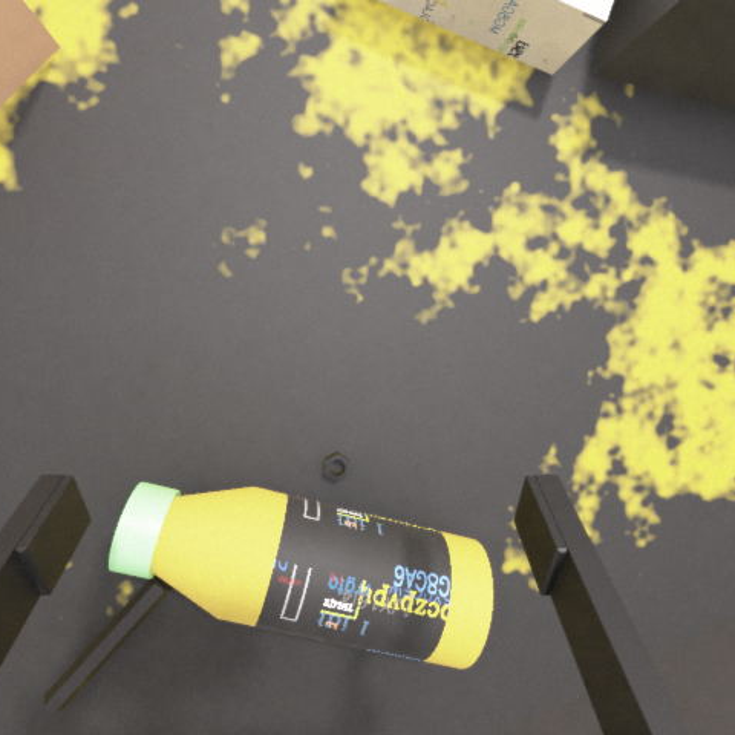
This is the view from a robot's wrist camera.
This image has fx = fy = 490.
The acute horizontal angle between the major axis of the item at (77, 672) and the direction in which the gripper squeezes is 48 deg.
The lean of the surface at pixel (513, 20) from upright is 0 deg.
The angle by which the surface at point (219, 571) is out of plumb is 69 deg.
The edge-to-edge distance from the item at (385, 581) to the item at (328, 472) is 1.0 cm.
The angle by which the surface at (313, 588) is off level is 8 deg.
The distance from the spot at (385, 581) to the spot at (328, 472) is 4.8 cm.
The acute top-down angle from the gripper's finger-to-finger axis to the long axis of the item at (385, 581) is 16 deg.
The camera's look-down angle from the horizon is 81 deg.
